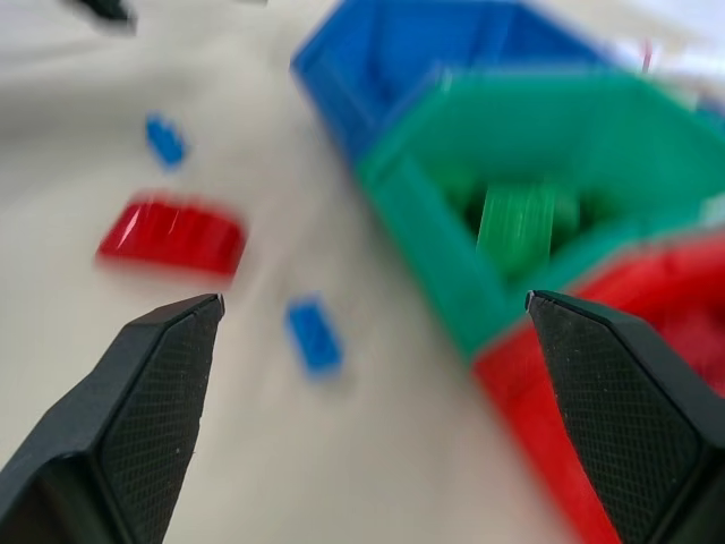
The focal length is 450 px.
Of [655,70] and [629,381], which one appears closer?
[629,381]

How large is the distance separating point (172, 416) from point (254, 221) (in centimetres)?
18.3

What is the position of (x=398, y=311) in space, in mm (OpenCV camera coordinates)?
(20, 19, 217)

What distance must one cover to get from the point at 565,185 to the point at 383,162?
0.135 meters

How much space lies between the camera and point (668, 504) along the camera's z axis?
6.0 cm

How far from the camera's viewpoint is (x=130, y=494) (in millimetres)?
61

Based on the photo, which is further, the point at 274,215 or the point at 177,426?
the point at 274,215

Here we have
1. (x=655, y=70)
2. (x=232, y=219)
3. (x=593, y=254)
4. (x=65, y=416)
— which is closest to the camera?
(x=65, y=416)

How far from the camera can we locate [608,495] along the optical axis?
72 millimetres

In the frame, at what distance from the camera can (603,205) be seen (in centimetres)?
27.2

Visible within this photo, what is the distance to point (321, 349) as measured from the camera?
189mm

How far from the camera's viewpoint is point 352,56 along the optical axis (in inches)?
11.96

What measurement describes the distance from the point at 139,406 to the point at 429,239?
0.520ft

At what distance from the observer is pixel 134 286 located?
0.212m

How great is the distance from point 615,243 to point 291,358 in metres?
0.132

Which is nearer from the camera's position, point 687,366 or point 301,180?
point 687,366

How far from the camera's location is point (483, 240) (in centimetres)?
20.5

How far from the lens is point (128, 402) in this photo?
61 mm

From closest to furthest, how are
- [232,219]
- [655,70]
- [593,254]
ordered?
[593,254], [232,219], [655,70]

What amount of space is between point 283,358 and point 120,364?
0.130 metres

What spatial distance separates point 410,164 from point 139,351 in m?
0.174

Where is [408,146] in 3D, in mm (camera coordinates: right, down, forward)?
(26, -62, 222)

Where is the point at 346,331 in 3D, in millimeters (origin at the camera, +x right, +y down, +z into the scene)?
(-5, 28, 206)
